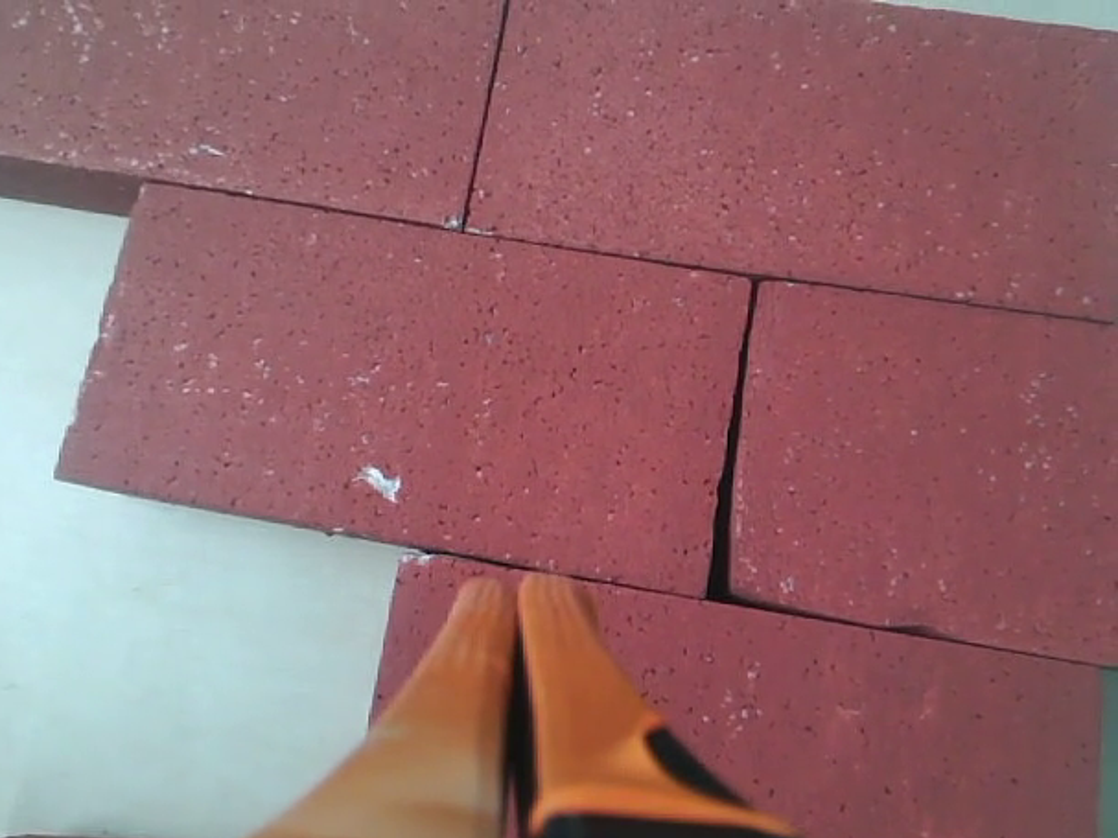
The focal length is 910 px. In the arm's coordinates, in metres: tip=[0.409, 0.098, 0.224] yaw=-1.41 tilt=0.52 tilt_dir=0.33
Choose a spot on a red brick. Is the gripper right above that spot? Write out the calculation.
Red brick: pixel (923, 759)
Where the gripper would land: (566, 586)
Offset right in the picture ≈ 0.116 m
Offset up in the picture ≈ -0.052 m
Picture right, in the arm's axes = (cos(yaw), sin(yaw)) = (cos(-1.41), sin(-1.41)) = (0.160, -0.987)
Picture up, in the arm's axes = (-sin(yaw), cos(yaw)) = (0.987, 0.160)
Move = offset right · picture right + offset up · picture up = 0.116 · (0.160, -0.987) + (-0.052) · (0.987, 0.160) = (-0.033, -0.123) m
Target = tip + move = (0.409, 0.098) + (-0.033, -0.123) = (0.376, -0.025) m
Distance to move = √((-0.033)² + (-0.123)²) = 0.127 m
Lined up (within 0.02 m)? 0.127 ≥ 0.02, so no
